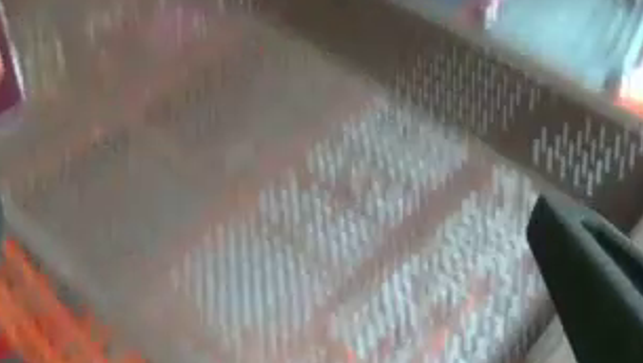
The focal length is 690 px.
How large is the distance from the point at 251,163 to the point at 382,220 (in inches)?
4.15

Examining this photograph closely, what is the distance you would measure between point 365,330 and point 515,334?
9.5 centimetres

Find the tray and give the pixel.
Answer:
[397, 233]

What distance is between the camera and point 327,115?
0.56 metres

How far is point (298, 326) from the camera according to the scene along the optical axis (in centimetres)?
44.7

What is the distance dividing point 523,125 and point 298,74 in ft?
0.59

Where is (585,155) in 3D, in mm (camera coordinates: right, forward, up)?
(178, 512, 17)

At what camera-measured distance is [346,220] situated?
50.2cm

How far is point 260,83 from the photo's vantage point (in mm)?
574

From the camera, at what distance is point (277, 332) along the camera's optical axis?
442 mm

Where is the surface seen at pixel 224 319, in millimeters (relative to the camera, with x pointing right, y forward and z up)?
(-64, 442, -90)

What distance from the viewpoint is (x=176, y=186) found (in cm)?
50.1

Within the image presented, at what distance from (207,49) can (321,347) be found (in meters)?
0.28

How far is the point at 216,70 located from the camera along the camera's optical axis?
57.6 centimetres

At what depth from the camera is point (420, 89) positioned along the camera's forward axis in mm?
565
